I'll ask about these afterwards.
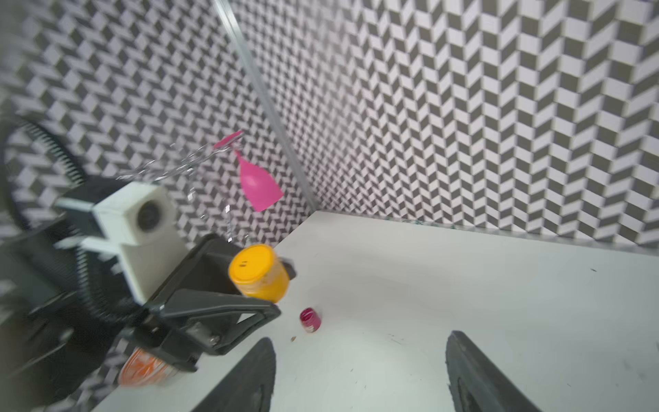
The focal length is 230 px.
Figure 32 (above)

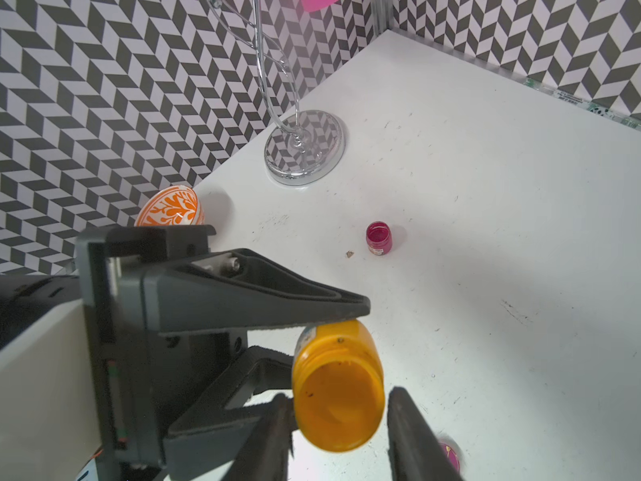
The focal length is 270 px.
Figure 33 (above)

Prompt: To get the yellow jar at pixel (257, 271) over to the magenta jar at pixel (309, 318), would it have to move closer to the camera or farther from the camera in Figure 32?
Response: Farther

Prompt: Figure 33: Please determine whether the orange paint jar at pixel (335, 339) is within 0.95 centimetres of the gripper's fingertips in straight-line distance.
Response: Nope

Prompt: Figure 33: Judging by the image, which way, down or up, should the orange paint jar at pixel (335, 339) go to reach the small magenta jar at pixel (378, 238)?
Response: Up

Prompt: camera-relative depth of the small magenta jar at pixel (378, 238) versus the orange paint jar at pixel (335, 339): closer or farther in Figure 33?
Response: Farther

